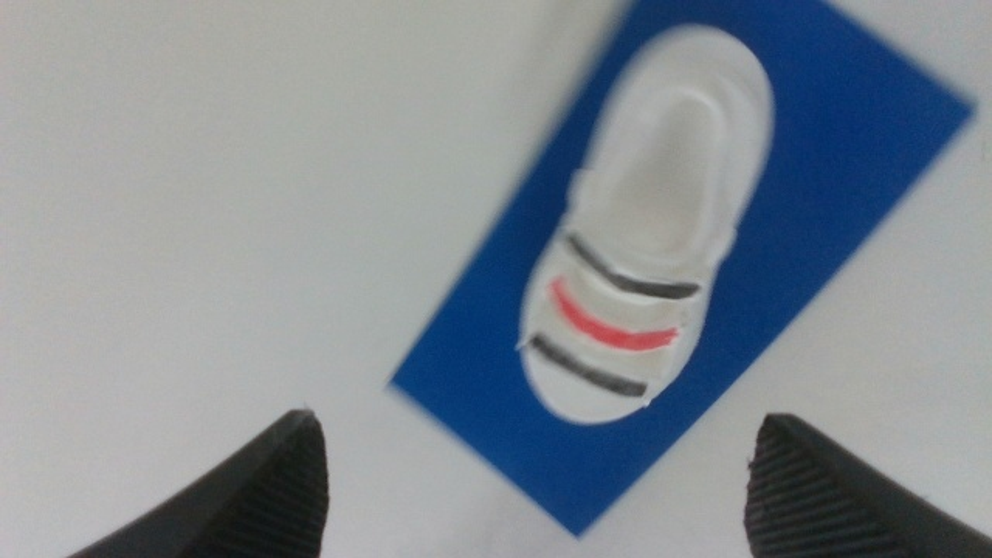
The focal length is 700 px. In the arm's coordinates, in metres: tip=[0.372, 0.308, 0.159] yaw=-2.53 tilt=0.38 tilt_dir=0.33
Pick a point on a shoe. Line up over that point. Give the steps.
Shoe: at (667, 177)
Where the gripper would land: (654, 282)
Gap right in the picture ≈ 0.001 m
Gap up in the picture ≈ 0.035 m
Picture right, in the arm's axes = (cos(yaw), sin(yaw)) = (cos(-2.53), sin(-2.53)) = (-0.819, -0.574)
Picture up, in the arm's axes = (-sin(yaw), cos(yaw)) = (0.574, -0.819)
Move = gap right × picture right + gap up × picture up = 0.001 × (-0.819, -0.574) + 0.035 × (0.574, -0.819) = (0.019, -0.029) m
Target = tip + move = (0.372, 0.308) + (0.019, -0.029) = (0.391, 0.279) m
Distance to move = √(0.019² + (-0.029)²) = 0.035 m
Lined up before moving (within 0.02 m)? 0.035 ≥ 0.02, so no
